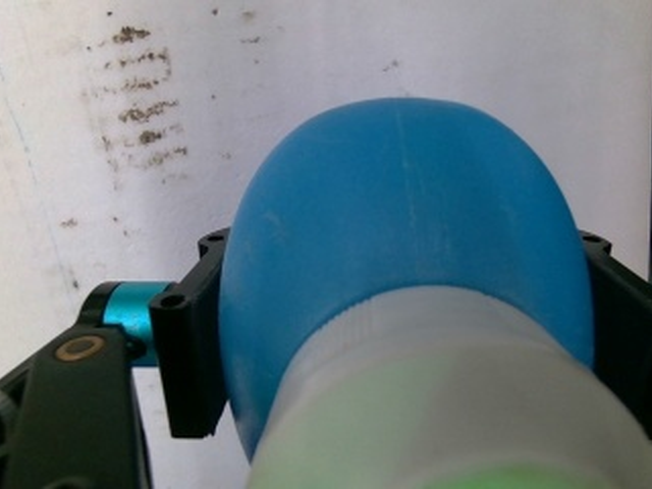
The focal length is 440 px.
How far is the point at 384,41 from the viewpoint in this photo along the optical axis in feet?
0.652

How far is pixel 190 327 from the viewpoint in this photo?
0.265ft

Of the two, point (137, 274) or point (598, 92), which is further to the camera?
point (137, 274)

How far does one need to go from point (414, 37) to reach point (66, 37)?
0.516 feet

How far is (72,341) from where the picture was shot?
76mm

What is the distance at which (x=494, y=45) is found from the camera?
0.196 meters

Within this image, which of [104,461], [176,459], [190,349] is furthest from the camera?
[176,459]

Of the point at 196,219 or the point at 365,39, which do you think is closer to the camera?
the point at 365,39

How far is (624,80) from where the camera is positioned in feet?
0.642

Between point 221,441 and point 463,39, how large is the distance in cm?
24.1

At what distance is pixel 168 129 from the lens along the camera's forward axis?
0.701 feet

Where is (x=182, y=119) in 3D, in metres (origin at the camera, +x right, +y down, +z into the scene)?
(-0.067, -0.059, 0.212)

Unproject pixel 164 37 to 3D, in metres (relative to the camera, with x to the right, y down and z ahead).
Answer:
(-0.073, -0.093, 0.205)

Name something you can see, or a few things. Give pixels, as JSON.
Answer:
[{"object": "bottle", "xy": [406, 223]}]

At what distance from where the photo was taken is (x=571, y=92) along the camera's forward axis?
198 millimetres

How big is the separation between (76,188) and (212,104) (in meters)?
0.079

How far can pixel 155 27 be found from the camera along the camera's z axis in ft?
0.669

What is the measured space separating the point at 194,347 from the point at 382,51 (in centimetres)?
16.6
